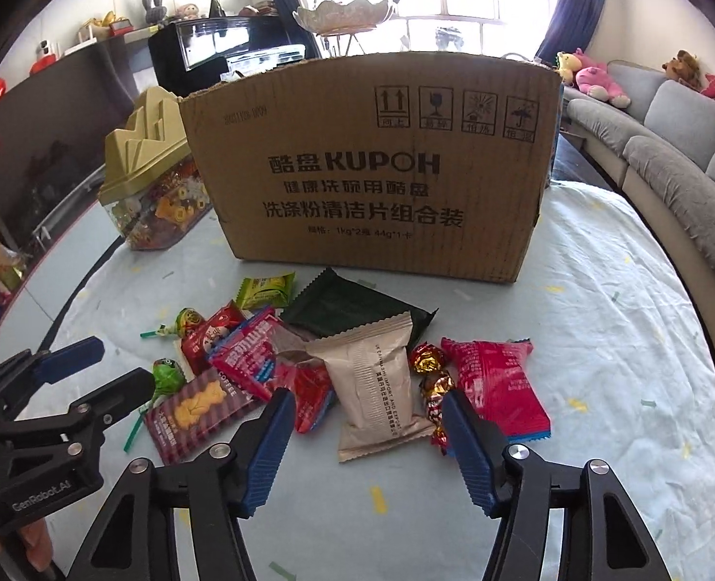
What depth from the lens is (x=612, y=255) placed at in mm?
209

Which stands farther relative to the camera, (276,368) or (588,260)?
(588,260)

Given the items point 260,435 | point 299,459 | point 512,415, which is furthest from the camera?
point 299,459

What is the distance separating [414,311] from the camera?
18.1cm

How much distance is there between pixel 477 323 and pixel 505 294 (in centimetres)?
3.6

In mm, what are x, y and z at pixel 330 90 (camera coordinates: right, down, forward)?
(-15, -105, 130)

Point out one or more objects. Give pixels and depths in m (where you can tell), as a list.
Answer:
- red packet [498,385]: 0.118 m
- beige packet [374,390]: 0.124 m
- grey sofa [679,139]
- brown cardboard box [365,173]: 0.163 m

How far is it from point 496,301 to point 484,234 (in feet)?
0.164

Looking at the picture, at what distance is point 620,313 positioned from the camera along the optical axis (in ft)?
0.541

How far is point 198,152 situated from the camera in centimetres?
17.5

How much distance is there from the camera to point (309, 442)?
14.2cm

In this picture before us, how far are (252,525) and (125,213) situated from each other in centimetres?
34.6

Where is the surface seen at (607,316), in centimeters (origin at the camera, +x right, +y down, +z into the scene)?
(18.8, 1.6, 16.6)

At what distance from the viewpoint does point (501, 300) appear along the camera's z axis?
190mm

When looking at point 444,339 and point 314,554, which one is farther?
point 444,339

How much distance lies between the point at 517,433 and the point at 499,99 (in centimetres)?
15.8

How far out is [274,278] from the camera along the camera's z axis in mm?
212

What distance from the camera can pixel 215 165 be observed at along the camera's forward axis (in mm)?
180
